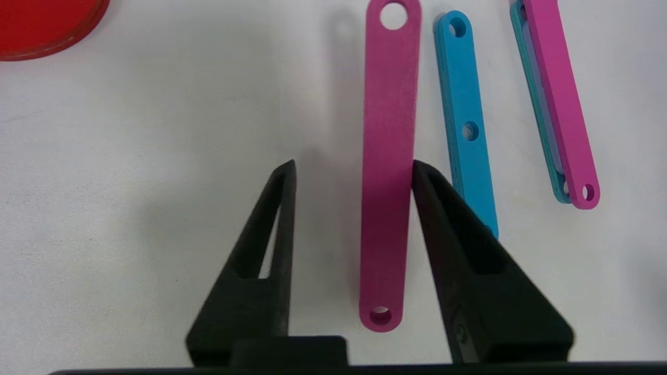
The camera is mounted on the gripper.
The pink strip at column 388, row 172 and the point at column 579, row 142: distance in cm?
12.8

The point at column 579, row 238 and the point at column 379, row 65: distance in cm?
16.4

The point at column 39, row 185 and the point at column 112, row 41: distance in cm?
5.6

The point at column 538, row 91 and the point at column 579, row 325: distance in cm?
13.1

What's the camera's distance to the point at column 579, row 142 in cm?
17.6

